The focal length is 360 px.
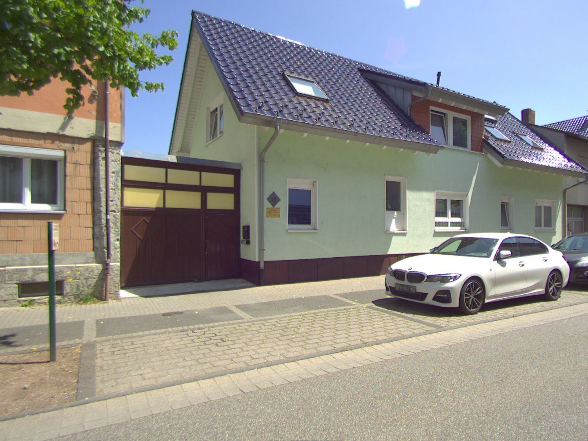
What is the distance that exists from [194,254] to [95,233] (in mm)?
2609

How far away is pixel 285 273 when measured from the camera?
993 cm

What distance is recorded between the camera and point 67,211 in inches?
293

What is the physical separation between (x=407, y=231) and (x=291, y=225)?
4513 mm

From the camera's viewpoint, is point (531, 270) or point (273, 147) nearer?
point (531, 270)

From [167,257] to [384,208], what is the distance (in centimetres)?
693

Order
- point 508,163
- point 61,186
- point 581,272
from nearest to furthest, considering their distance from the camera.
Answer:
1. point 61,186
2. point 581,272
3. point 508,163

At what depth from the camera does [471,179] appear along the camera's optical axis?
558 inches

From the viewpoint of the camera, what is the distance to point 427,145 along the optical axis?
11.7 meters

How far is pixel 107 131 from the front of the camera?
25.5 feet

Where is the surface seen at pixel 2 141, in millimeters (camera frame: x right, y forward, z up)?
(-5495, 6989, 1428)

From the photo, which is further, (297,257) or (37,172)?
(297,257)

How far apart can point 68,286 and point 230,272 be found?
3.98 m

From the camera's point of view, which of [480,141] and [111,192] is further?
[480,141]

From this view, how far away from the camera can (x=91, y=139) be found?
767 centimetres

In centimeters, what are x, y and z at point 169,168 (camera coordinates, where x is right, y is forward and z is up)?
(-321, 943, 128)

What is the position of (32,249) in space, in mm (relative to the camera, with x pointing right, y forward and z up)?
(-5062, 7156, -536)

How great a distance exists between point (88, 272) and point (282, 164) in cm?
520

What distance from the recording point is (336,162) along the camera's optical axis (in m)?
10.8

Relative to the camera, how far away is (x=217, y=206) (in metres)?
10.1

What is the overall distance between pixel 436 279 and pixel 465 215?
8.68 metres

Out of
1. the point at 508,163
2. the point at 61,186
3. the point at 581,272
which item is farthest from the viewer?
the point at 508,163

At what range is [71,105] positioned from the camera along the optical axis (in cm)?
477
